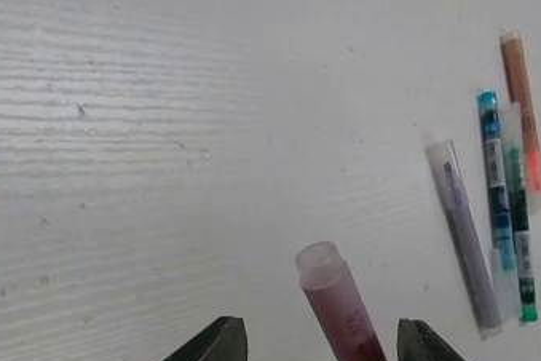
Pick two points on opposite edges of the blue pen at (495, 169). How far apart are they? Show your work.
True span ~ 11.2 cm
Opposite edges: (487, 91), (506, 271)
Span in the image = sqrt((506 - 487)**2 + (271 - 91)**2) = 181 px
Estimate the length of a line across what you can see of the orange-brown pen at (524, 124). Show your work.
True span ~ 11.5 cm
Opposite edges: (509, 34), (539, 206)
Span in the image = sqrt((539 - 509)**2 + (206 - 34)**2) = 175 px
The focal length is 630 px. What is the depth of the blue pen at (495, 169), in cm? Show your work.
Depth = focal length * true span / span in the image = 630 * 11.2 / 181 = 39.0 cm
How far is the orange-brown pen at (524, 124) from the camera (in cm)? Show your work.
Depth = focal length * true span / span in the image = 630 * 11.5 / 175 = 41.4 cm
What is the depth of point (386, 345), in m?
0.319
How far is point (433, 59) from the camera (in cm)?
36.2
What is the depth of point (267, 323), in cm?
27.1
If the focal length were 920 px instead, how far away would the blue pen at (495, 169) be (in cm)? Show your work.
Depth = focal length * true span / span in the image = 920 * 11.2 / 181 = 56.9 cm
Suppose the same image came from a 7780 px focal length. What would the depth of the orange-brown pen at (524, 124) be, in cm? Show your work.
Depth = focal length * true span / span in the image = 7780 * 11.5 / 175 = 511.3 cm
